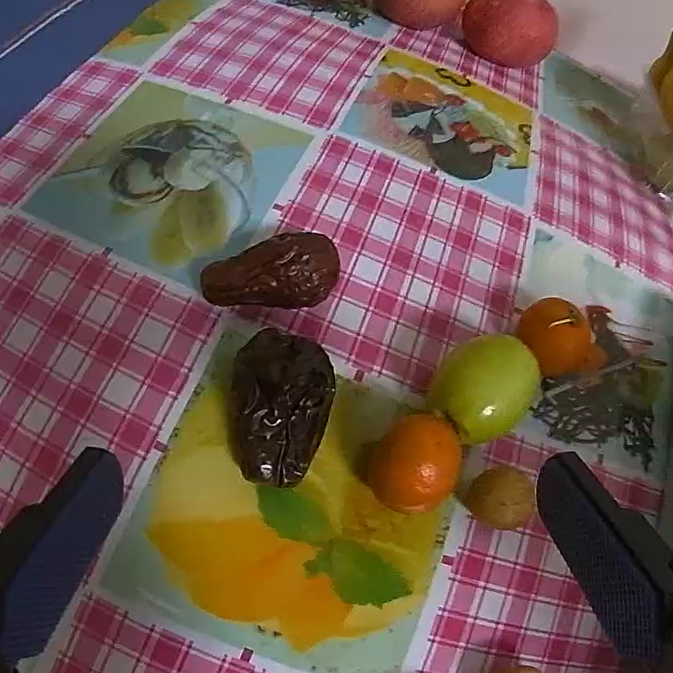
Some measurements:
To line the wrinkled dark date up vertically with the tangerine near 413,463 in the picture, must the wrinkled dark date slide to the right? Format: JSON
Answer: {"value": "yes"}
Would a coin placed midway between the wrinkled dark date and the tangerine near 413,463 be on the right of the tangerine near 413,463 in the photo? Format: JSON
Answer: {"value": "no"}
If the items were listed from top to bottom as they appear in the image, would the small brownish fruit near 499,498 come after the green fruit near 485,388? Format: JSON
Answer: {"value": "yes"}
